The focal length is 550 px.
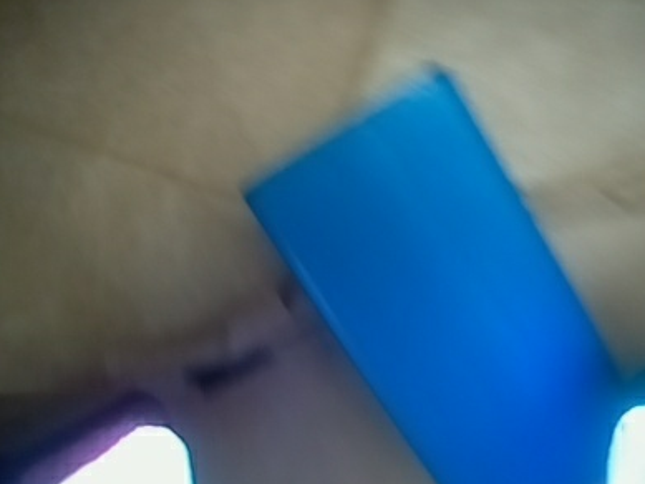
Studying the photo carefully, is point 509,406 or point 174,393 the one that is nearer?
point 509,406

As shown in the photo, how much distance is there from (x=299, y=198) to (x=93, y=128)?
4.2cm

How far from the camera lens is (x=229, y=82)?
89 millimetres

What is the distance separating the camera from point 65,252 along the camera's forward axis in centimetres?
9.1

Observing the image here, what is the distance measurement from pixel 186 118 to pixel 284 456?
0.057 metres

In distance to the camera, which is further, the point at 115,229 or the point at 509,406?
the point at 115,229

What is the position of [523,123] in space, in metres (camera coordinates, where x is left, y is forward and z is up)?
(-0.033, 0.086, 0.019)

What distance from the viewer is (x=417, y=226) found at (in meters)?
0.069

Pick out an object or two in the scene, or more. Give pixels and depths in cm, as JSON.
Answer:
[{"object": "blue block", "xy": [438, 307], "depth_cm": 7.0}]

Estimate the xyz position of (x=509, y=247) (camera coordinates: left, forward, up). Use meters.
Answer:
(-0.024, 0.069, -0.001)

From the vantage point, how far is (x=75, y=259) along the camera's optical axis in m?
0.091

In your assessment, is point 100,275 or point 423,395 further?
point 100,275

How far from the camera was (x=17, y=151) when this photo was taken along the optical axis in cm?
9.1

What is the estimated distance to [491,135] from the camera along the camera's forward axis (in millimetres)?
87

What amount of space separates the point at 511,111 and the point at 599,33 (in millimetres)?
20

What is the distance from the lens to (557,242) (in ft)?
0.284

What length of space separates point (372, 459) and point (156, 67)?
0.073 m

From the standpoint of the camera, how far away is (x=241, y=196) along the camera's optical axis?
0.293ft
